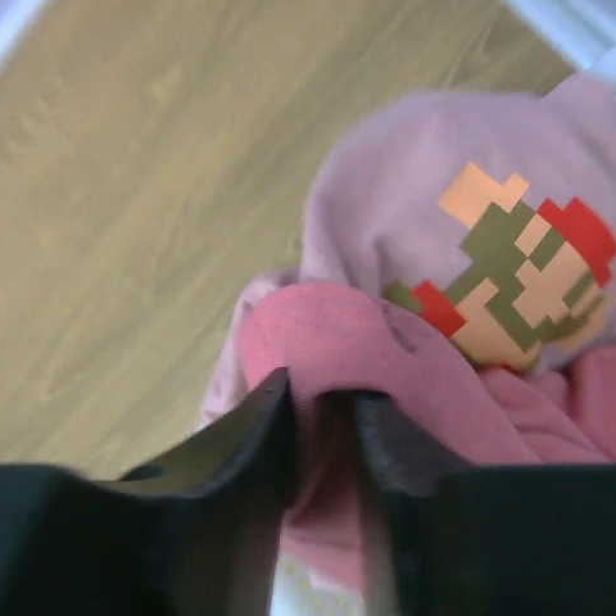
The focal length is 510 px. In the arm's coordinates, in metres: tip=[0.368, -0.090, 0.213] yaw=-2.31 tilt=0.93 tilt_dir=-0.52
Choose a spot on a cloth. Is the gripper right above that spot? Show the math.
Cloth: pixel (546, 234)
Spot straight below the gripper: (415, 348)
Error right in the image ≈ 0.066 m
Error up in the image ≈ 0.044 m
Image right, in the arm's axes = (cos(yaw), sin(yaw)) = (cos(-2.31), sin(-2.31)) = (-0.674, -0.739)
Image up, in the arm's axes = (-sin(yaw), cos(yaw)) = (0.739, -0.674)
Move = error right * image right + error up * image up = 0.066 * (-0.674, -0.739) + 0.044 * (0.739, -0.674) = (-0.012, -0.078) m
Goal = tip + move = (0.368, -0.090) + (-0.012, -0.078) = (0.356, -0.168) m
Length of the move = sqrt((-0.012)^2 + (-0.078)^2) = 0.079 m
Lined up (within 0.02 m)? 0.079 >= 0.02, so no
